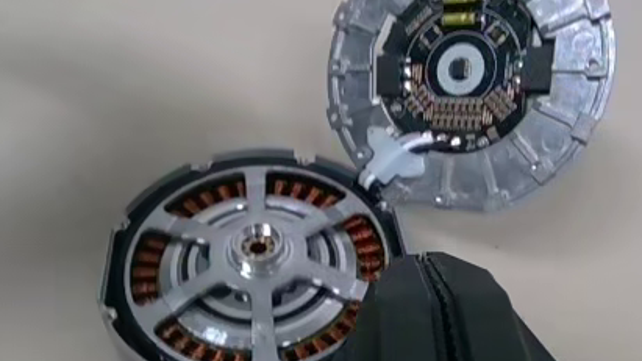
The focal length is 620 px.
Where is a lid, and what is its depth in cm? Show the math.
Position in the image: (472, 61)
Edges: (330, 63), (614, 63)
Size in the image = 614 - 330 = 284 px
Actual size ≈ 9.0 cm
Distance = focal length * actual size / size in the image = 620 * 9.0 / 284 = 19.6 cm
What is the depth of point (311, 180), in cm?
21.5
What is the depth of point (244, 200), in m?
0.21
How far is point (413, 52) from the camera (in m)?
0.21
